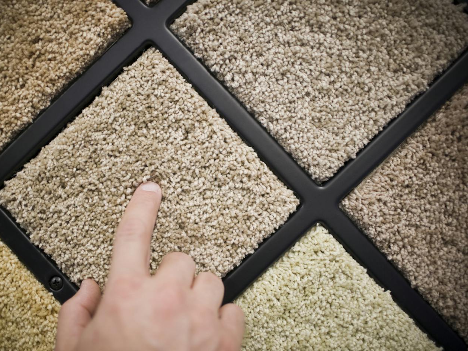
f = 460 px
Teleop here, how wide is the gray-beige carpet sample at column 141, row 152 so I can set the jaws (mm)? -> around 131 millimetres
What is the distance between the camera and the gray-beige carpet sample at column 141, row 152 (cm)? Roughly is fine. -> around 27 centimetres
